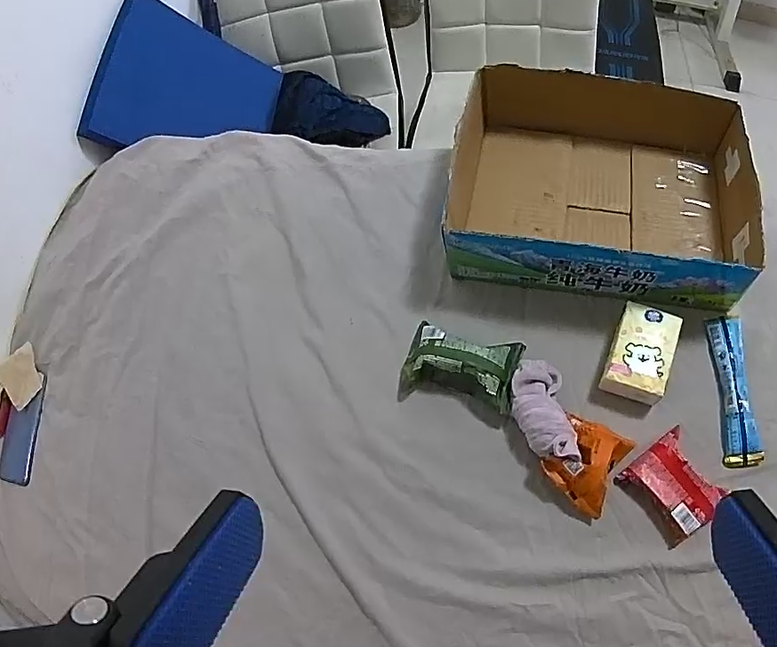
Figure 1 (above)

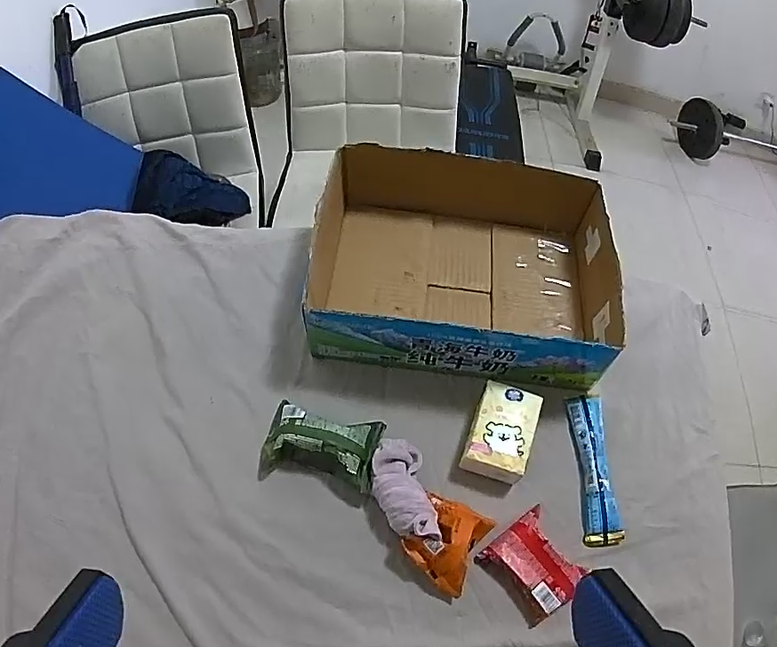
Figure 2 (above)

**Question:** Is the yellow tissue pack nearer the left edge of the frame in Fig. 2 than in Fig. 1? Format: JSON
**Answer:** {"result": "yes"}

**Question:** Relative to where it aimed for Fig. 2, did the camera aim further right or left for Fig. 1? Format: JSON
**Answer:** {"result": "left"}

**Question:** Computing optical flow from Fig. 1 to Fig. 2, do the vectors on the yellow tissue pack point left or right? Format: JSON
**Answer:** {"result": "left"}

